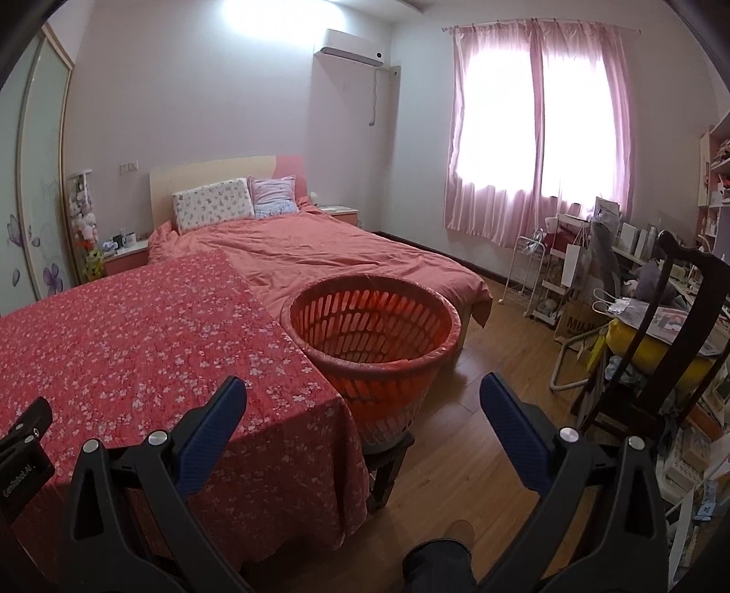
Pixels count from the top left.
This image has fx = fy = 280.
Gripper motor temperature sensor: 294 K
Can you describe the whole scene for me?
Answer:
This is a bedroom with a wooden floor, pale walls and a wide bed made up in coral-red bedding. A red floral cloth covers a surface in the foreground, with a large red plastic basket beside it. On the right, a dark wooden chair stands among piles of papers and boxes, and daylight comes through pink curtains.
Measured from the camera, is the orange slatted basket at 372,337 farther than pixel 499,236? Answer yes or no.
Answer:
no
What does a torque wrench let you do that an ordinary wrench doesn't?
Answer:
It lets you tighten a bolt or nut to a specific, measured torque.
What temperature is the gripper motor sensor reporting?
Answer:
294 K
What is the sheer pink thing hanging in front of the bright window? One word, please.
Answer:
Curtain
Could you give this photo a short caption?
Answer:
A lived-in bedroom with a laundry basket in the middle and a cluttered desk by the window.
